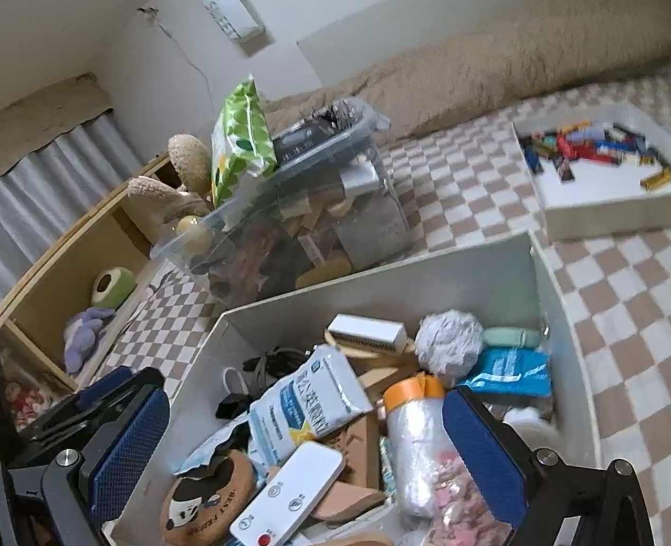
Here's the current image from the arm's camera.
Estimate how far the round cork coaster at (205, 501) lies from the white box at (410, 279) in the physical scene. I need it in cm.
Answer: about 22.9 centimetres
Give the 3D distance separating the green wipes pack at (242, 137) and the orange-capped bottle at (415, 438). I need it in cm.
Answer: about 35.7 centimetres
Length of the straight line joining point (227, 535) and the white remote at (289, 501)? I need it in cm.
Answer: about 5.8 centimetres
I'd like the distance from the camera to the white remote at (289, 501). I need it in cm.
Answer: about 15.6 centimetres
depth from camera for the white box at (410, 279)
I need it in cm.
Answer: about 25.0 centimetres
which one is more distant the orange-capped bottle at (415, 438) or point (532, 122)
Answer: point (532, 122)
